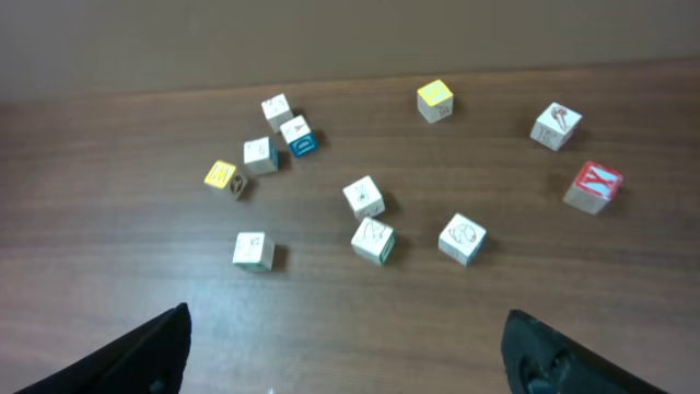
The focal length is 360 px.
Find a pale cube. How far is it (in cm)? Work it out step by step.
Pixel: (363, 195)
Endpoints: (356, 182), (373, 215)
Apparent span = √((373 - 356)² + (215 - 182)²) = 37 px
Real span ≈ 3.7 cm
Distance from the camera = focal length · real span / apparent span = 360 · 3.7 / 37 = 36.0 cm
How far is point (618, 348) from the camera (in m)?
0.272
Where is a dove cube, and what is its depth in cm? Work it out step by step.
Pixel: (592, 192)
Endpoints: (581, 209), (606, 167)
Apparent span = √((606 - 581)² + (209 - 167)²) = 49 px
Real span ≈ 4.1 cm
Distance from the camera = focal length · real span / apparent span = 360 · 4.1 / 49 = 30.1 cm
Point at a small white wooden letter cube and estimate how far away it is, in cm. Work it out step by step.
Pixel: (463, 235)
Endpoints: (445, 228), (478, 250)
Apparent span = √((478 - 445)² + (250 - 228)²) = 40 px
Real span ≈ 3.3 cm
Distance from the camera = focal length · real span / apparent span = 360 · 3.3 / 40 = 29.7 cm
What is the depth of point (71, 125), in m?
0.551
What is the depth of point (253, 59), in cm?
46.7
